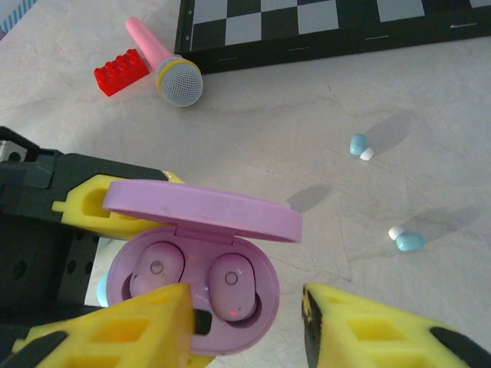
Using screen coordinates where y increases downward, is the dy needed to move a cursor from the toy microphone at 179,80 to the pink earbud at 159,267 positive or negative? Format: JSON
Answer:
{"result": "positive"}
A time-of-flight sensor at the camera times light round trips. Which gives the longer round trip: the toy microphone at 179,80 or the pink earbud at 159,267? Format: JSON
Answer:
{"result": "the toy microphone"}
